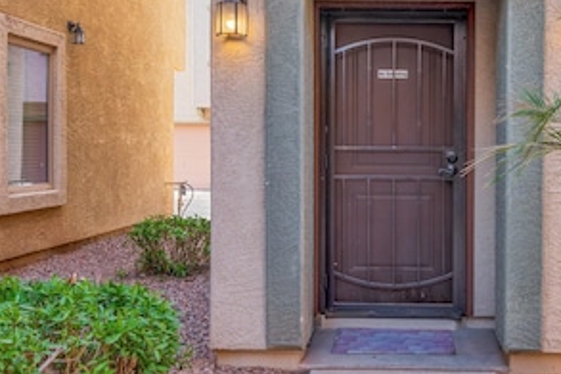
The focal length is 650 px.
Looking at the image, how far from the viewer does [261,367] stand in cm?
488

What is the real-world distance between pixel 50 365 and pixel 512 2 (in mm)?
3603

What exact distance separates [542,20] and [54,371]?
3.68m

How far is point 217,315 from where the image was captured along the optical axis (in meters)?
4.90

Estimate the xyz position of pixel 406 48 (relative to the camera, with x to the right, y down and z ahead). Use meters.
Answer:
(1.11, -1.21, 5.52)

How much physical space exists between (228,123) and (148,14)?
8255 mm

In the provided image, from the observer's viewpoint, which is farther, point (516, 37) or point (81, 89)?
point (81, 89)

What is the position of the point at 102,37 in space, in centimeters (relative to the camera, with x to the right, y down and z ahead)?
(-272, -237, 1067)

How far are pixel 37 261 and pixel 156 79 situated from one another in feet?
15.5

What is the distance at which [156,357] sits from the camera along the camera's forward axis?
3.60 m

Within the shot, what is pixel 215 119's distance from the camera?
190 inches

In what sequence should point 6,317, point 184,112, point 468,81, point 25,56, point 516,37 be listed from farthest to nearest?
1. point 184,112
2. point 25,56
3. point 468,81
4. point 516,37
5. point 6,317

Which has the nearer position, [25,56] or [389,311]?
[389,311]

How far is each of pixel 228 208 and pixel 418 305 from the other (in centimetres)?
199

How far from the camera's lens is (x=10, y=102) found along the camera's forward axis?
28.4 ft

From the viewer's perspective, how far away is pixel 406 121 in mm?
5579

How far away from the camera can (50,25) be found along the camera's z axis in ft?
30.5

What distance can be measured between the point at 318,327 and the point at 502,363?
164 cm

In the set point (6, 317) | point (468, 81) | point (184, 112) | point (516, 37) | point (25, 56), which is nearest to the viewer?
point (6, 317)

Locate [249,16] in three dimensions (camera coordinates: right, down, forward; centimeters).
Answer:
(-20, -124, 474)

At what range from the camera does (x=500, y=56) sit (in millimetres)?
4650

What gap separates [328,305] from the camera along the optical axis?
5765mm
